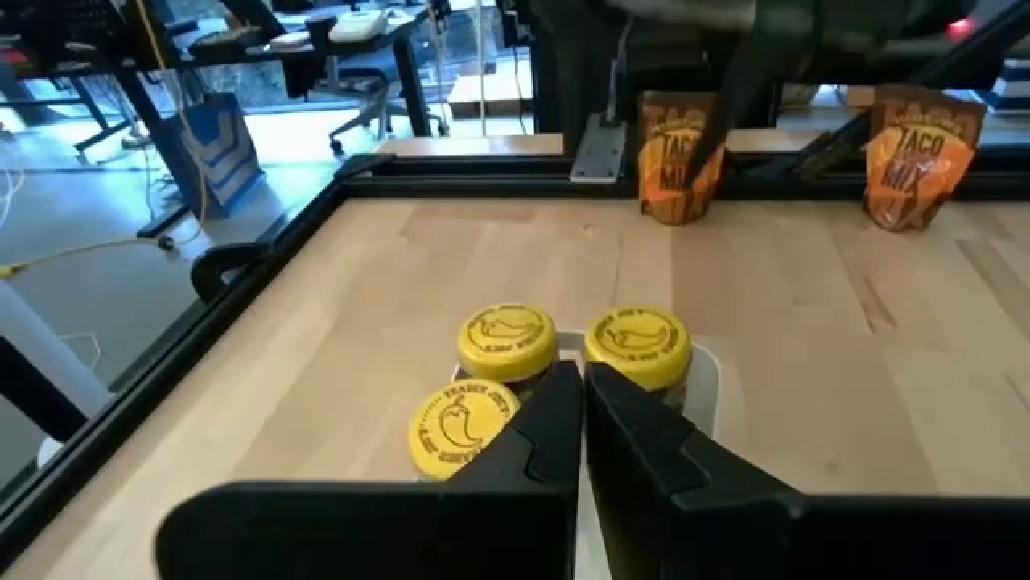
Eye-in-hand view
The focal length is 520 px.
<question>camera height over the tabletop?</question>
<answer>It's 11.3 inches up.</answer>
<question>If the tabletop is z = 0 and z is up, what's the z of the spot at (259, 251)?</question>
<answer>It's 0.9 inches up.</answer>
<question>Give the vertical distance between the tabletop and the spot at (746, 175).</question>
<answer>It's 0.7 inches up.</answer>
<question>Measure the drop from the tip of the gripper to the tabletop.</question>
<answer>The tips are 8.0 inches up.</answer>
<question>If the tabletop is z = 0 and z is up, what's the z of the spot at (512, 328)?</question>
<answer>It's 4.5 inches up.</answer>
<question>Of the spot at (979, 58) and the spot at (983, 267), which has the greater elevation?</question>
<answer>The spot at (979, 58) is higher.</answer>
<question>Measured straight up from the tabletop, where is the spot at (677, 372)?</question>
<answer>Its height is 4.2 inches.</answer>
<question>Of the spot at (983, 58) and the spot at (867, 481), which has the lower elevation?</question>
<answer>It's the spot at (867, 481).</answer>
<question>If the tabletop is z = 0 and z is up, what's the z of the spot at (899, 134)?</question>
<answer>Its height is 3.1 inches.</answer>
